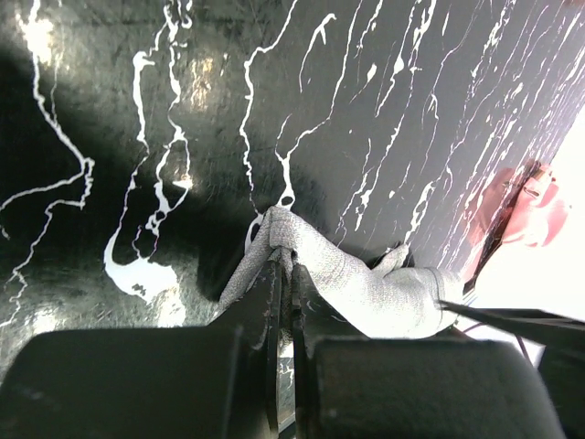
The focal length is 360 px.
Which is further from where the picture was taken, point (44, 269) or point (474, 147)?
point (474, 147)

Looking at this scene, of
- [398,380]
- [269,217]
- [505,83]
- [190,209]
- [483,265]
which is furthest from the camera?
[483,265]

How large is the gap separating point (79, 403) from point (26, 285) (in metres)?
0.081

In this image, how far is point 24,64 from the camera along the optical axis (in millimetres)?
71

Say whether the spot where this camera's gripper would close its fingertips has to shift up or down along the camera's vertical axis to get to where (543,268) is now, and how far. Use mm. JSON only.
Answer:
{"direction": "down", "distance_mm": 75}

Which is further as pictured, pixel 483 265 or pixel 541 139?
pixel 483 265

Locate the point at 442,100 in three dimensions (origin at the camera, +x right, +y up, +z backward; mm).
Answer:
(90, 74, -214)

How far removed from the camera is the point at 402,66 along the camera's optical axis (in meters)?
0.167

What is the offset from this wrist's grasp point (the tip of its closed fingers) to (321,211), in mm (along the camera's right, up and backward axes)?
(15, 25, -26)

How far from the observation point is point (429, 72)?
18.7 cm

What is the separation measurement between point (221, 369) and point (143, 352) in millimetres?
13

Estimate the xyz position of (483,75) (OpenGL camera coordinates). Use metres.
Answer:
(0.129, 0.101, -0.241)

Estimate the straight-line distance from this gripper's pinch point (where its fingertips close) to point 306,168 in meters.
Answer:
0.043

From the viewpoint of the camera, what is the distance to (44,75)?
0.242ft

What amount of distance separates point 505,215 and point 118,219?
2.021ft

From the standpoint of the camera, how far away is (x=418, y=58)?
0.173 meters

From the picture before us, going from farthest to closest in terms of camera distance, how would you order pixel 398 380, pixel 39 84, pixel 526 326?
pixel 526 326, pixel 39 84, pixel 398 380

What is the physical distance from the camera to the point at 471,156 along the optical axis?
1.005 feet

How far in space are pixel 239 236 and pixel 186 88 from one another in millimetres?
62

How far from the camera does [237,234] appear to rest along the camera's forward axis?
14.0cm

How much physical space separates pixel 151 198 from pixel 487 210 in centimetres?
46.6

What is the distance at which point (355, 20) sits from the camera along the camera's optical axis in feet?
0.429

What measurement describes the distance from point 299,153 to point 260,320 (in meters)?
0.079

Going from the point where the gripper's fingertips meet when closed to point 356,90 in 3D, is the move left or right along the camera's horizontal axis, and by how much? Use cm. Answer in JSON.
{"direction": "right", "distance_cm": 2.9}

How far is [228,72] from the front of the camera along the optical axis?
104 millimetres

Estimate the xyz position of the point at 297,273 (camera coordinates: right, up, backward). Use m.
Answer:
(0.001, -0.020, -0.141)

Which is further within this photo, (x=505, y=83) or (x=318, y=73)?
(x=505, y=83)
